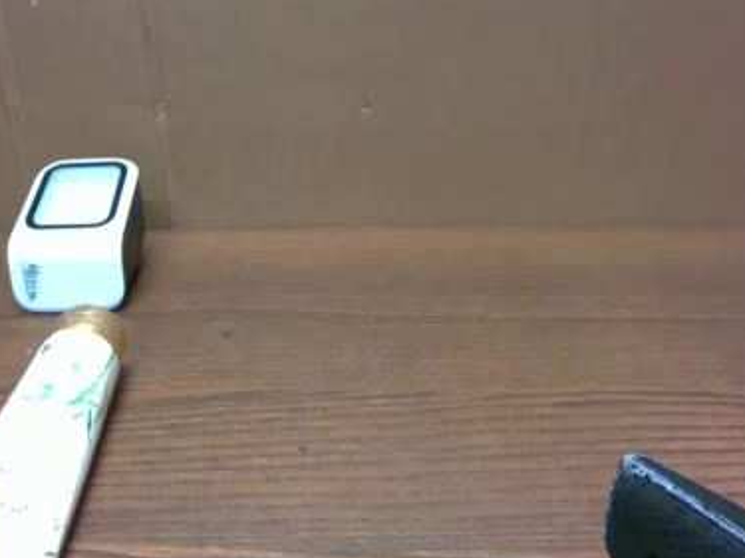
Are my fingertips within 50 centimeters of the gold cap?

Yes

